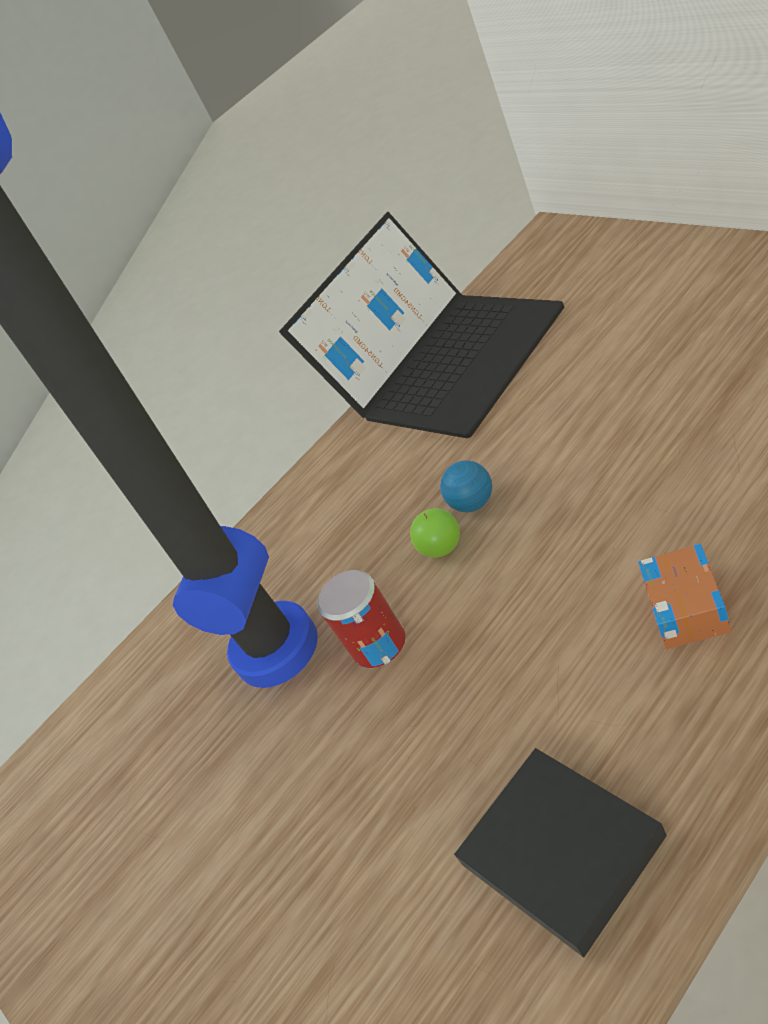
the can located at (361, 618) distance from viewpoint - 110.6 cm.
the spot at pixel (509, 866) depth (from camera) - 90.7 cm.
the laptop located at (414, 337) depth value - 158.4 cm.
the box located at (684, 596) depth from viewpoint - 101.2 cm.
the ball located at (466, 486) range from camera - 124.4 cm.
greater camera distance (the spot at pixel (672, 67), the spot at pixel (670, 569)) - The spot at pixel (672, 67).
Euclidean the laptop located at (414, 337)–the box located at (684, 596) - 73.7 cm.
